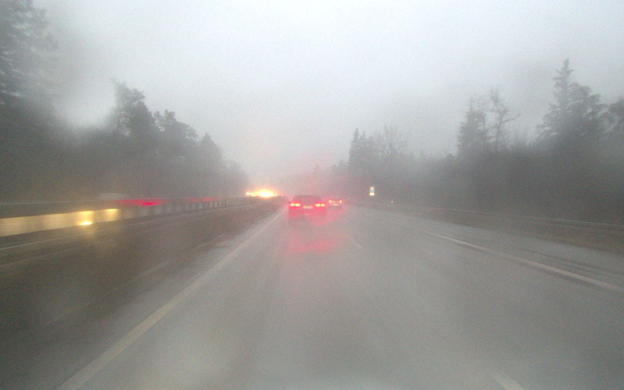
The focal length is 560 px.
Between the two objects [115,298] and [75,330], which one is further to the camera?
[115,298]

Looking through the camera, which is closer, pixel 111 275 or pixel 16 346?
pixel 16 346

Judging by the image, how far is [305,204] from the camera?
84.4 ft

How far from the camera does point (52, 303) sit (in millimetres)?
6165

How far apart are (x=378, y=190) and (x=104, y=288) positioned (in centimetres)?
7260

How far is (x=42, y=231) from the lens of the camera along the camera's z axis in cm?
868

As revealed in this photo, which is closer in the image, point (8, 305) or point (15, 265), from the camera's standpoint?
point (8, 305)

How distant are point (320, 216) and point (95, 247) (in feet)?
54.7

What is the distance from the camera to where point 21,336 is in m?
5.63

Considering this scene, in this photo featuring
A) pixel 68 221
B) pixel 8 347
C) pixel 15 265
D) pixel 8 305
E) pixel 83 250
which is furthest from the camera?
pixel 68 221

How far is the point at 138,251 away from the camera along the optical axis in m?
11.9

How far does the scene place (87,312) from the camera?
7.14 metres

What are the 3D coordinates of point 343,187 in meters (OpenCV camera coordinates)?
(4.56, -1.07, 79.94)

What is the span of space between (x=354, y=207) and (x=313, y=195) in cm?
5430

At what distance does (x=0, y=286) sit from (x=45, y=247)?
0.95 meters

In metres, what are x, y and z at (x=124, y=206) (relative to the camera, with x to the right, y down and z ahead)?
(-3.91, 0.23, 11.75)

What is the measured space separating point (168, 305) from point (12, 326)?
265 centimetres

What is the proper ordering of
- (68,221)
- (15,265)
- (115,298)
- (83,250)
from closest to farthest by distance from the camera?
1. (15,265)
2. (115,298)
3. (83,250)
4. (68,221)

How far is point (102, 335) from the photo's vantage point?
617cm

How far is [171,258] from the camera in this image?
40.3 feet

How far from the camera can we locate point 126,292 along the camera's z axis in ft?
27.9

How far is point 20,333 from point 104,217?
5.78 m

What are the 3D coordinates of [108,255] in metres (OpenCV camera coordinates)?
(-3.56, 1.01, 9.87)
